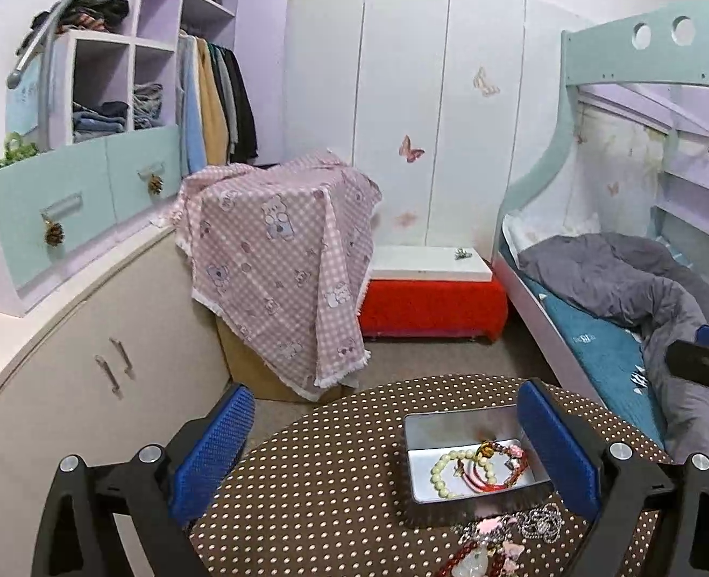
Of the open metal tin at <459, 420> and the grey duvet at <625, 280>, the one farther from the camera is the grey duvet.
The actual distance between the surface at <262, 76> and the red bench at <431, 302> is close to 1.310 m.
The grey duvet at <625, 280> and the brown dotted round table at <303, 522> are 1.319 m apart.
Looking through the camera, the surface at <196, 202> is about 0.906 m away.
Compared with the pale pendant at <469, 563>, the brown dotted round table at <303, 522> is farther from the lens by 0.052 m.
The scene depth at the red bench at <431, 302> is 1.451 m.
